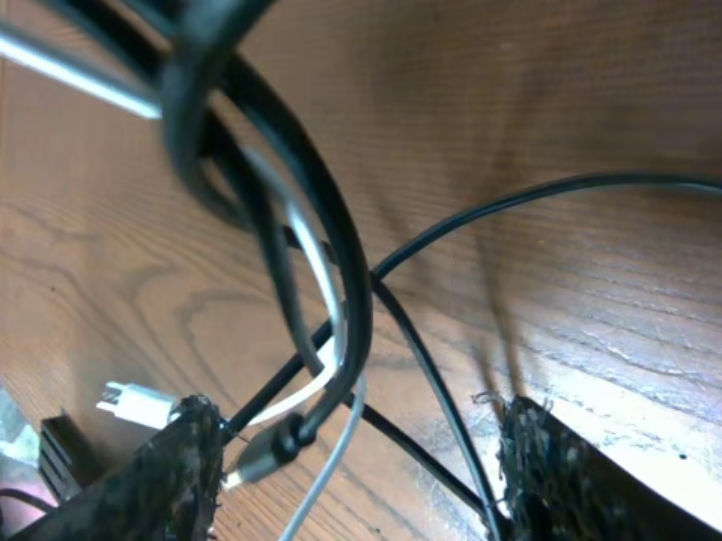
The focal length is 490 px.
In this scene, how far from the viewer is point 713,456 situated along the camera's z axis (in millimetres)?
141

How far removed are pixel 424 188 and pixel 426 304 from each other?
49 mm

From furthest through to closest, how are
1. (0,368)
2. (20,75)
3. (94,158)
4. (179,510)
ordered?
(0,368)
(20,75)
(94,158)
(179,510)

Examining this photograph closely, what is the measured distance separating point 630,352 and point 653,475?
38mm

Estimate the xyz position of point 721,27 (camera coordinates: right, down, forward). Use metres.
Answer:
(0.103, -0.070, 0.140)

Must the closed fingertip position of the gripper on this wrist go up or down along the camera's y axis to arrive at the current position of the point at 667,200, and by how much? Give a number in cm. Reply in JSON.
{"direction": "up", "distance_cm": 5.6}

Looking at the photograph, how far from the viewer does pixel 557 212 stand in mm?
171

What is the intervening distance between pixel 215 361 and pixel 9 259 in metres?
0.531

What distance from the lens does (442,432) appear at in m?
0.201

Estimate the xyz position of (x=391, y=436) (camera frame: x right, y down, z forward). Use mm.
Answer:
(14, 74, 218)

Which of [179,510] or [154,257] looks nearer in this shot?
[179,510]

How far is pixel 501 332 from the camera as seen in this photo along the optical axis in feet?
0.605

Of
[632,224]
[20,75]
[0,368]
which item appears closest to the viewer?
[632,224]

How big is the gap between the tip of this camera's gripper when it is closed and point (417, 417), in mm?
121

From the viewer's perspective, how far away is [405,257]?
214 millimetres

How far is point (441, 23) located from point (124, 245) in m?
0.326

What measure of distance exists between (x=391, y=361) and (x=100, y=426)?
35.8 centimetres

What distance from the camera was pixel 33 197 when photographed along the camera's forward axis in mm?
587

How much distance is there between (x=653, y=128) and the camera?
0.151 metres

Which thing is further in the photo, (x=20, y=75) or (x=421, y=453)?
(x=20, y=75)

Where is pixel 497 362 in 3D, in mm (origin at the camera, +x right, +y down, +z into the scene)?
(51, 35, 185)

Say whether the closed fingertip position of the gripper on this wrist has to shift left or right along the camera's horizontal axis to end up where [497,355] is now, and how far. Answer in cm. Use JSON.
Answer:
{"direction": "right", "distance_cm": 5.4}

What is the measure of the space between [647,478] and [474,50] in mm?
163

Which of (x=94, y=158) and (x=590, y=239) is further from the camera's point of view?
(x=94, y=158)

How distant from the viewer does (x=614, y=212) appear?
0.158 m

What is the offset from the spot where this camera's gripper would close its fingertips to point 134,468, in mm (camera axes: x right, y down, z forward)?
(-29, -7, -28)

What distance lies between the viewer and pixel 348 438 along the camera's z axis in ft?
0.766
